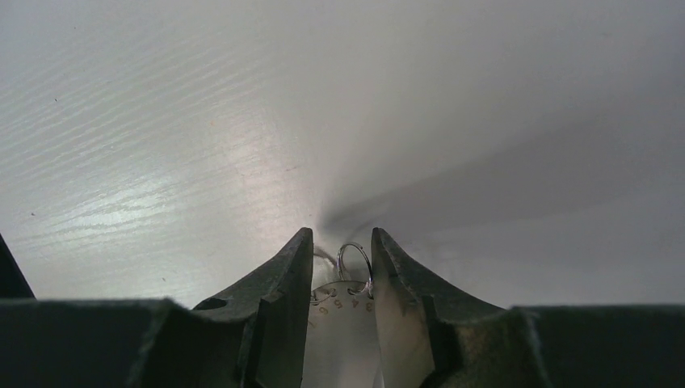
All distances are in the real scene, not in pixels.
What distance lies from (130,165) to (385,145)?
0.417ft

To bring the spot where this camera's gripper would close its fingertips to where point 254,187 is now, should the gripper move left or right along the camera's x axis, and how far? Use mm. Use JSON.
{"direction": "left", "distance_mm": 40}

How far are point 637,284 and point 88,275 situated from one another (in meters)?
0.27

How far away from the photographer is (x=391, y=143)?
0.14 metres

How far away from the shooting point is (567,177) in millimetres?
130

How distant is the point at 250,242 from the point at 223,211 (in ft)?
0.07

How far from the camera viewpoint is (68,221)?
190mm

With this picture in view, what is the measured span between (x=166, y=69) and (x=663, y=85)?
19.1cm

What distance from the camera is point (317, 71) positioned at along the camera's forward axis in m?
0.14

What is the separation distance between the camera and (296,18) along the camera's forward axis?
136mm

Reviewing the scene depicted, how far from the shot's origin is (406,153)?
0.14 m

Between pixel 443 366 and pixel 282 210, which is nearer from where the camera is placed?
pixel 443 366

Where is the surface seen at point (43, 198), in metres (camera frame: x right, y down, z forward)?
(-0.167, 0.002, 0.190)

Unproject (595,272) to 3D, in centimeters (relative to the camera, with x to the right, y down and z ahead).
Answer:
(9.9, 3.1, 13.6)

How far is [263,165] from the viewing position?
15.6 centimetres

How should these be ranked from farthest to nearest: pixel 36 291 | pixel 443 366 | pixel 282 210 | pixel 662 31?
pixel 36 291
pixel 282 210
pixel 662 31
pixel 443 366

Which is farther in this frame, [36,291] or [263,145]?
[36,291]

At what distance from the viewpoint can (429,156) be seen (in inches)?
5.46

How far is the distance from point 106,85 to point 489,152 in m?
0.17

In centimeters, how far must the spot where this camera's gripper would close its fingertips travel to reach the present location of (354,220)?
0.9

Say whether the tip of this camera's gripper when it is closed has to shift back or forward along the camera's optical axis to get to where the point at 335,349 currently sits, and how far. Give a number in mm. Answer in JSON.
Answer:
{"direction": "forward", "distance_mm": 23}

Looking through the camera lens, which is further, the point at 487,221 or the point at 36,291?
the point at 36,291

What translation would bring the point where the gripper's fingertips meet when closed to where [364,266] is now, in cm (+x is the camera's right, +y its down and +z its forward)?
(1.1, 1.6, 0.8)

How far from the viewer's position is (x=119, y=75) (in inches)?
6.29

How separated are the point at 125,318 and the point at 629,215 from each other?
0.521 feet

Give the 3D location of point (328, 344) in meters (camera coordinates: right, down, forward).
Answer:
(-0.009, 0.075, 0.173)

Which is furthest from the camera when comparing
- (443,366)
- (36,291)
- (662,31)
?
(36,291)
